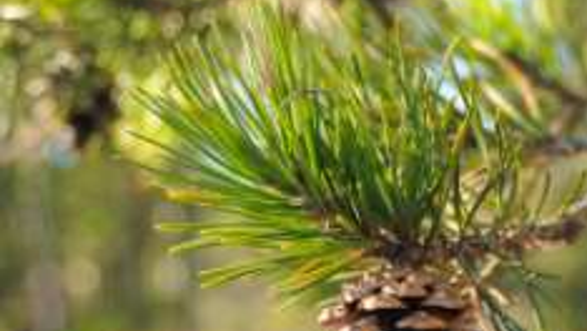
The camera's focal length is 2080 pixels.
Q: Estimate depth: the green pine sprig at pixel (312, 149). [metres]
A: 0.524 metres
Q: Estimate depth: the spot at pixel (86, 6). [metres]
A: 0.703 metres
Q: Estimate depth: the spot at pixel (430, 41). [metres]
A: 0.687 metres
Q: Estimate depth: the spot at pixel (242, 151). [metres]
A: 0.526 metres
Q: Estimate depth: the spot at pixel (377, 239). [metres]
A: 0.543 metres
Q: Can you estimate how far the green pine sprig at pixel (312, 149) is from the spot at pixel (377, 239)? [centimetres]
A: 3.4 centimetres
